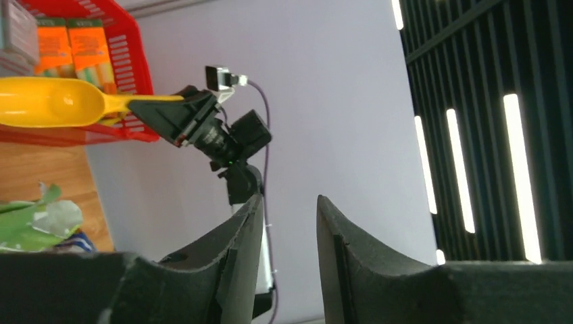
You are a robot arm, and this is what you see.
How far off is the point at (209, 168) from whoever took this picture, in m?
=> 0.878
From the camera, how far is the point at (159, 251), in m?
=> 0.909
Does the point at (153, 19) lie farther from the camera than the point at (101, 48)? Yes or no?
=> Yes
